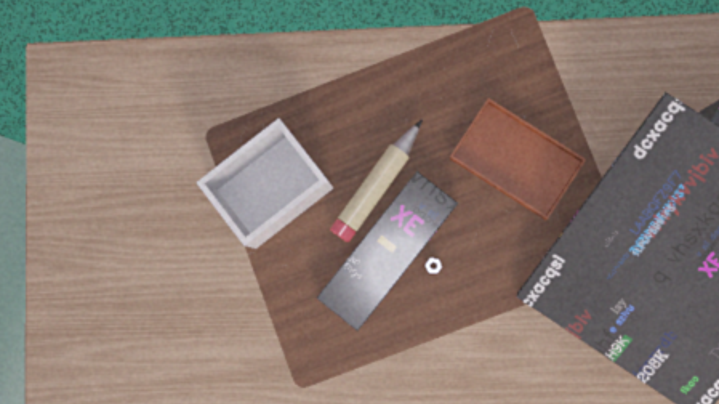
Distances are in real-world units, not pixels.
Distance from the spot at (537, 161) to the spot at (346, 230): 15 centimeters
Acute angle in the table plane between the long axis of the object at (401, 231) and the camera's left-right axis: 52 degrees
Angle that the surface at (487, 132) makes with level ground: 0 degrees
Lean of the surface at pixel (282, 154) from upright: 89 degrees
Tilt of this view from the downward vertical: 7 degrees
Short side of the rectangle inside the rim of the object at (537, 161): 5 centimeters
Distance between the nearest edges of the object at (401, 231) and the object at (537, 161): 2 centimeters
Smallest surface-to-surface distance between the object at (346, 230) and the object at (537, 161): 3 centimeters
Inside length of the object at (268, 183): 7 centimeters
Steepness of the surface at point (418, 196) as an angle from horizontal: 0 degrees
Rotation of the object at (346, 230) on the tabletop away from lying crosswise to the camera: 54 degrees
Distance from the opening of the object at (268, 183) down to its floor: 4 centimeters
